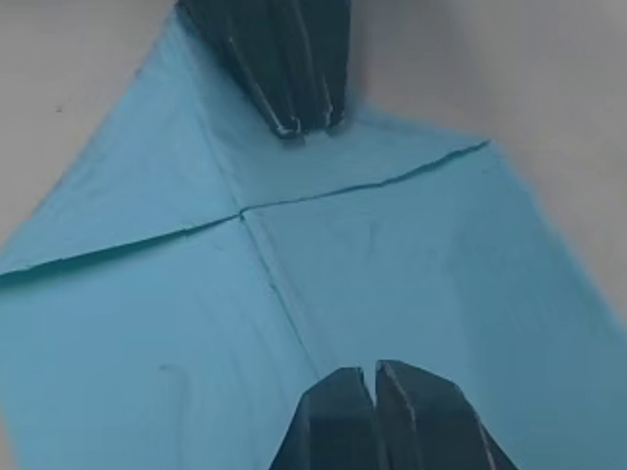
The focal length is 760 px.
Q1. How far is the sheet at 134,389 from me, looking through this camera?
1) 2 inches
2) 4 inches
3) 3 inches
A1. 2)

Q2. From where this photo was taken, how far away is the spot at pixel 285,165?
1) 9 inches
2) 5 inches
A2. 2)

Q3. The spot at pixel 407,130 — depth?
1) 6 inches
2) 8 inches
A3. 1)

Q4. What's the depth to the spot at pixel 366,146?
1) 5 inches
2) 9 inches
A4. 1)

